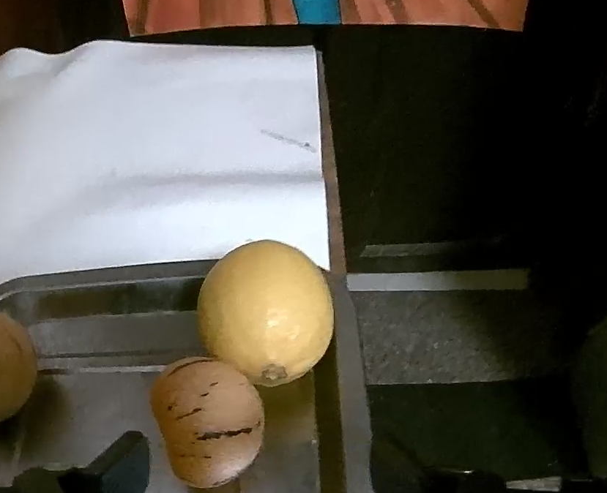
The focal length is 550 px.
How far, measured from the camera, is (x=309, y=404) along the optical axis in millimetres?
221

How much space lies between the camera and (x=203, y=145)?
37.2 centimetres

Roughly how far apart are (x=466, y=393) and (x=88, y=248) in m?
0.800

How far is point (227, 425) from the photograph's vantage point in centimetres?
17.6

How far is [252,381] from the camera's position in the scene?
205mm

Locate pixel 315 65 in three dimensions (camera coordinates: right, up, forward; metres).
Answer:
(0.013, 0.159, 0.460)

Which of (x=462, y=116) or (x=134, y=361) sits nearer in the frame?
(x=134, y=361)

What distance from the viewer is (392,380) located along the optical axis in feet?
3.127

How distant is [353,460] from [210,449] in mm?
54

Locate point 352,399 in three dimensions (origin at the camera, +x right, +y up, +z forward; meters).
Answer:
(0.020, -0.060, 0.209)

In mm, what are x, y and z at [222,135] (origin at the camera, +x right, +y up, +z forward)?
(-57, 80, 381)

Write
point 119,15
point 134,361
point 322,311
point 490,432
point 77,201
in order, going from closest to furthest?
point 322,311
point 134,361
point 77,201
point 119,15
point 490,432

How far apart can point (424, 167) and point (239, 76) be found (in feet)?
1.900

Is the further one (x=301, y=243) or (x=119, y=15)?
(x=119, y=15)

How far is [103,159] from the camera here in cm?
36.7

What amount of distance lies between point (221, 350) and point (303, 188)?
0.446ft

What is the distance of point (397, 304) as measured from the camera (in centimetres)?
108.0

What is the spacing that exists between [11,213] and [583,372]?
0.899 metres

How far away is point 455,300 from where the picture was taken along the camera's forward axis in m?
1.084

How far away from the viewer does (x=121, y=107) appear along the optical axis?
16.44 inches

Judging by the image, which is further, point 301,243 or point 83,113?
point 83,113

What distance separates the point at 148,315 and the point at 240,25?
60.6 centimetres

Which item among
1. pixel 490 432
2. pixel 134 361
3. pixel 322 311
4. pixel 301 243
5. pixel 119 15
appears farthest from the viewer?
pixel 490 432
